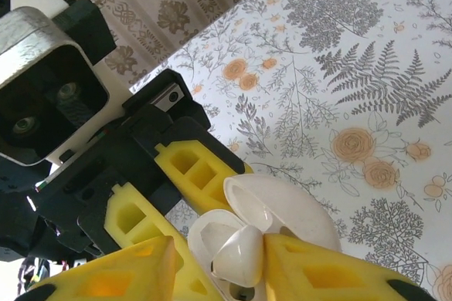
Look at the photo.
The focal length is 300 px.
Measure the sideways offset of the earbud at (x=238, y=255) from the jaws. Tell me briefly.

Estimate: 0.2 in right.

